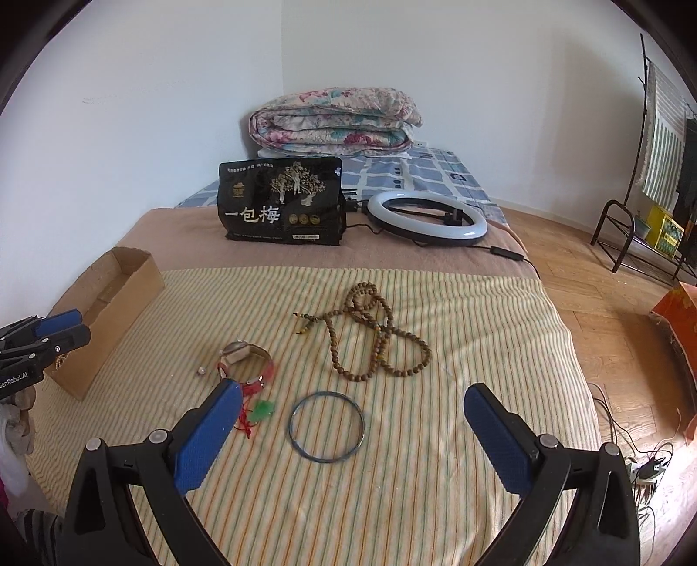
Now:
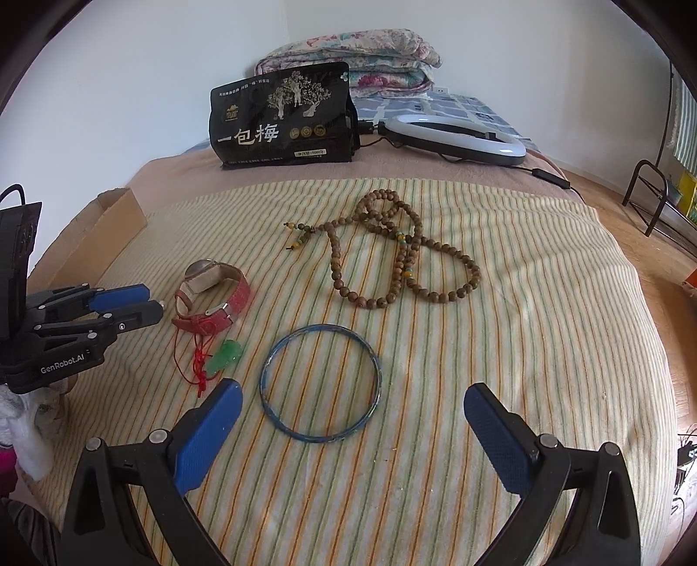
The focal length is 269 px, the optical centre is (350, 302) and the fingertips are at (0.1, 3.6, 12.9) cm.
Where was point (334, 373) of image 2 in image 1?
[336, 421]
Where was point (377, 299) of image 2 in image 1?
[361, 375]
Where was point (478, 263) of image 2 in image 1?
[431, 346]
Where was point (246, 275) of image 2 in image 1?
[269, 353]
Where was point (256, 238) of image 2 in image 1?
[271, 320]
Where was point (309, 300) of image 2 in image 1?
[316, 374]
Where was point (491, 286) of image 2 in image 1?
[438, 363]
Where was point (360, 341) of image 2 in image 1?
[351, 402]
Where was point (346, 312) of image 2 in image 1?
[341, 383]
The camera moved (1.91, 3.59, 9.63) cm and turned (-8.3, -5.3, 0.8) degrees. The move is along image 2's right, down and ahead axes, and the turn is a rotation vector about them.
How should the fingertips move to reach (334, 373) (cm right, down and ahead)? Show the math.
Same point in image 1: (336, 421)
Lens distortion: small
With the camera's turn undone = (336, 421) rotated by (8.3, 5.3, -0.8) degrees = (362, 377)
Parallax in x = 362 - 334 = 28 px
Pixels from centre = 362 - 350 = 12 px
Depth = (focal length * move right - pixels from centre * move ahead) / parallax = (269 * 1.91 - 12 * 9.63) / 28 = (513.79 - 115.56) / 28 = 398.23 / 28 = 14.2 cm
Right of the camera = (x - centre x) * depth / focal length = (334 - 350) * 14.2 / 269 = -0.8 cm
Down from the camera = (y - centre y) * depth / focal length = (373 - 302) * 14.2 / 269 = 3.7 cm
From the fingertips = (right, down, depth) - fingertips = (-0.8, 3.7, 14.2) - (0.1, 3.6, 12.9) = (-0.9, 0.1, 1.3) cm
Between the fingers? maybe
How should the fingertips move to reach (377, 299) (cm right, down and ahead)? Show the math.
Same point in image 1: (361, 375)
Lens distortion: small
With the camera's turn undone = (361, 375) rotated by (8.3, 5.3, -0.8) degrees = (386, 335)
Parallax in y = 335 - 299 = 36 px
Pixels from centre = 335 - 302 = 33 px
Depth = (focal length * move down - pixels from centre * move ahead) / parallax = (269 * 3.59 - 33 * 9.63) / 36 = (965.71 - 317.79) / 36 = 647.92 / 36 = 18.0 cm
Right of the camera = (x - centre x) * depth / focal length = (377 - 350) * 18.0 / 269 = 1.8 cm
Down from the camera = (y - centre y) * depth / focal length = (299 - 302) * 18.0 / 269 = -0.2 cm
From the fingertips = (right, down, depth) - fingertips = (1.8, -0.2, 18.0) - (0.1, 3.6, 12.9) = (1.7, -3.8, 5.1) cm
Between the fingers? no
